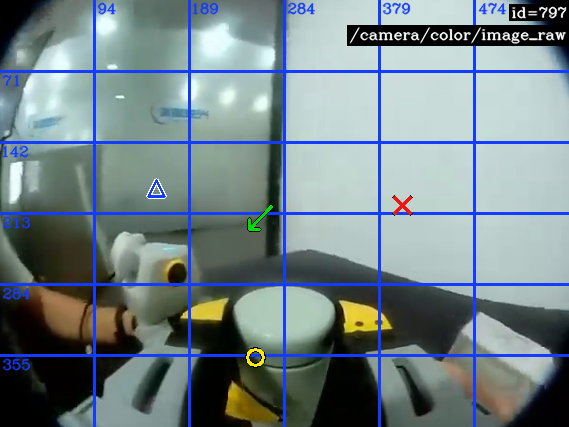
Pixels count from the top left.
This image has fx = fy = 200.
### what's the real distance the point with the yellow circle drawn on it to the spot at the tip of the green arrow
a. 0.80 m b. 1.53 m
a.

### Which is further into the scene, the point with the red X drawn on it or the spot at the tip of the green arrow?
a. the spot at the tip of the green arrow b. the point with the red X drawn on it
a.

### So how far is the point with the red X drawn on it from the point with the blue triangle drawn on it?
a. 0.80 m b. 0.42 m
a.

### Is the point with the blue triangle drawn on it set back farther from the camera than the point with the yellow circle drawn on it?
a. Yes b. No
a.

